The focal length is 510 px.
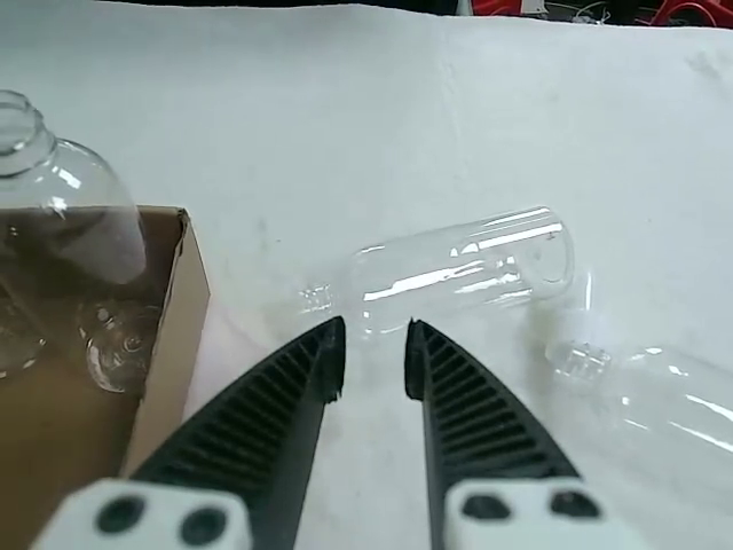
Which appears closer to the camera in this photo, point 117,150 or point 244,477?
point 244,477

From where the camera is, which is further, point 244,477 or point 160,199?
point 160,199

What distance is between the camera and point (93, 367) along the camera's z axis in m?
0.201

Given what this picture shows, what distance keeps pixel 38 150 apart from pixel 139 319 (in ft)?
0.333

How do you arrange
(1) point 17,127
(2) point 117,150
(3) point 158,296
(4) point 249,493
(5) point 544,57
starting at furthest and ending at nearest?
1. (5) point 544,57
2. (2) point 117,150
3. (3) point 158,296
4. (1) point 17,127
5. (4) point 249,493

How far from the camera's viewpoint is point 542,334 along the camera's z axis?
0.226 metres

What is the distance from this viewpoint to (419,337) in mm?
135

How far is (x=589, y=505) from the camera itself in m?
0.074

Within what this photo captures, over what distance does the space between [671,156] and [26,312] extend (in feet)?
1.097

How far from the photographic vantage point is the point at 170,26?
353mm

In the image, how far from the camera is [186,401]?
19.5cm

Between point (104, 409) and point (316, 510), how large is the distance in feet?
0.291

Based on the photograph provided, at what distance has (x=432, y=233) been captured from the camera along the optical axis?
0.255 meters

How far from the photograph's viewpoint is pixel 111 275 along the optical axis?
16.2cm

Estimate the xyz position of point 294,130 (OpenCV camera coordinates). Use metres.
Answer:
(-0.048, -0.083, 0.296)

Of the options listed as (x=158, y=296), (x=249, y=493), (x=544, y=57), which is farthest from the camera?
(x=544, y=57)

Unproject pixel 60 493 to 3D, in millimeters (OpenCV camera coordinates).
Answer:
(-109, 75, 177)

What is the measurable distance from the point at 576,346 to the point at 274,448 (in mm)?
167

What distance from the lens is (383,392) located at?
206 mm

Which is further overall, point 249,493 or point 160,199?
point 160,199

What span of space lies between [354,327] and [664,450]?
130 mm

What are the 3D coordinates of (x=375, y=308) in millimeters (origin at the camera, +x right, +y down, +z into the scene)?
(-1, 15, 228)

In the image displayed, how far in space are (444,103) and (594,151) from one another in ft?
0.304
